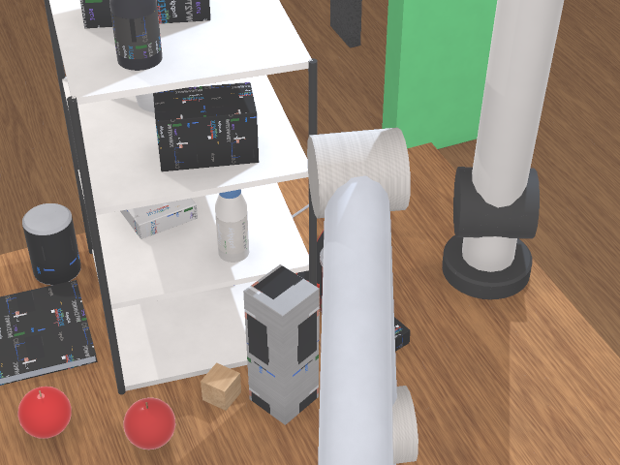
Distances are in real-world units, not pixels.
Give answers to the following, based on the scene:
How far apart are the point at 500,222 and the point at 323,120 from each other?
1.865m

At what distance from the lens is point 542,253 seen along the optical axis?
9.589 feet

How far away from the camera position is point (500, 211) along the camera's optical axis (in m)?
1.572

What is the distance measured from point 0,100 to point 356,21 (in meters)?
1.198

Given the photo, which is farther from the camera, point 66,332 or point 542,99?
point 66,332

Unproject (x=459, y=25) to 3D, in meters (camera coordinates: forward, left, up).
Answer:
(3.020, -0.415, 0.573)

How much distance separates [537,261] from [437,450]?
5.032ft

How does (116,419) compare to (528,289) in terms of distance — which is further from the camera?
(528,289)

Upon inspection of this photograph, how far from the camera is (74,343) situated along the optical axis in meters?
1.575

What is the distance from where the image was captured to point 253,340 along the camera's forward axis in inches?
55.99

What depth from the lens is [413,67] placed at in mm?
3045

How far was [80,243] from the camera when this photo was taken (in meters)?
1.764

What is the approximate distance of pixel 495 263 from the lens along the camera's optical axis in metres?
1.650

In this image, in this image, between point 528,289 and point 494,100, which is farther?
point 528,289

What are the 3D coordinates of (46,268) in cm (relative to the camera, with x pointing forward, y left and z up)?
(166.2, 40.3, -5.5)

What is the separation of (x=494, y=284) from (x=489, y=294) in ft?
0.068

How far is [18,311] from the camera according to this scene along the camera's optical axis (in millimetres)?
1625

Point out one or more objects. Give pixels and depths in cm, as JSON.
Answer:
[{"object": "block", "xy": [221, 387], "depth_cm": 147.8}, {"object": "box", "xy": [206, 126], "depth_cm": 133.4}]
